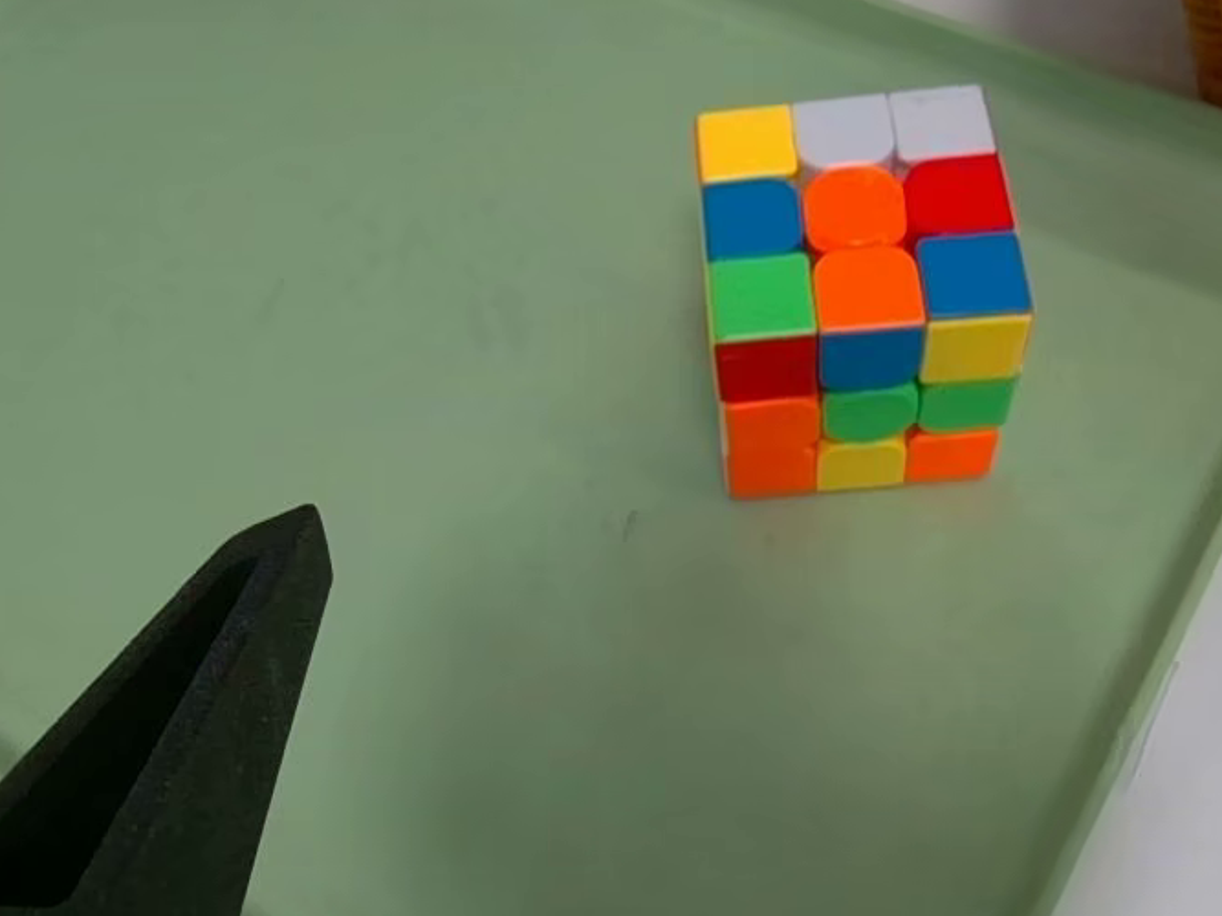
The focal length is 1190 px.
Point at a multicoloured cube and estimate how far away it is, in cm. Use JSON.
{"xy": [863, 255], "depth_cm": 21.0}
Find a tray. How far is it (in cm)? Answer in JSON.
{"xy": [196, 242], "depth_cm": 30.2}
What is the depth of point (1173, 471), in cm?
25.1
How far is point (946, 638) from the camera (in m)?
0.24
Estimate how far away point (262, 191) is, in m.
0.31
